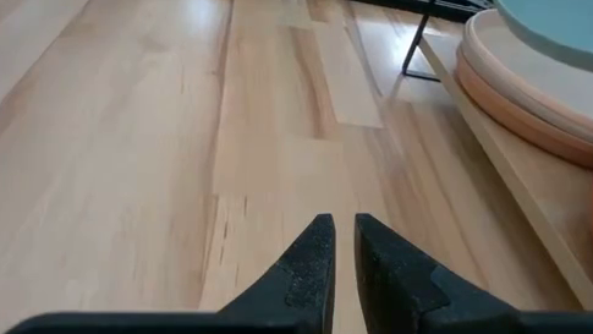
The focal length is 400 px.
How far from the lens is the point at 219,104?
30.0cm

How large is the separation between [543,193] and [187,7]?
363 mm

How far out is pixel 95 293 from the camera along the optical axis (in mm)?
179

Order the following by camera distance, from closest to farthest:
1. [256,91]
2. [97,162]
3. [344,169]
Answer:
[97,162], [344,169], [256,91]

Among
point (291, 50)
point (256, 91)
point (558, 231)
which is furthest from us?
point (291, 50)

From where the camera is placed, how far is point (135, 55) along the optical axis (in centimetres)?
32.4

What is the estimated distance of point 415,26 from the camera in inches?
20.31

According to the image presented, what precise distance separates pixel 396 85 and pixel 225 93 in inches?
6.72

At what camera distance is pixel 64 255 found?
18.9cm

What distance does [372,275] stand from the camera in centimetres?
8.7

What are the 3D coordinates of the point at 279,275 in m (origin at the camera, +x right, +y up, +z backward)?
(-0.003, -0.019, -0.071)

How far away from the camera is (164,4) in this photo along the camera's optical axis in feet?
1.331

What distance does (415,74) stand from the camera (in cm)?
40.5

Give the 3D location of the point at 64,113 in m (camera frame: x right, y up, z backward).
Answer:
(-0.149, 0.035, -0.259)

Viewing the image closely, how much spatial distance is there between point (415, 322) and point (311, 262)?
0.022m

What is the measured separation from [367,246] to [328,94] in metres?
0.267

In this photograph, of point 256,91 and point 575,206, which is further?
point 256,91

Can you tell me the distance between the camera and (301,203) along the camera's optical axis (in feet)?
0.803

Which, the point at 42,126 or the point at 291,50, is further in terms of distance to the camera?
the point at 291,50

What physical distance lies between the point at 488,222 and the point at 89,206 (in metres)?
0.246

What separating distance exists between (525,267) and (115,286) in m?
0.233

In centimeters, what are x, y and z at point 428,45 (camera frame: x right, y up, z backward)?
(12.3, 11.3, -36.2)
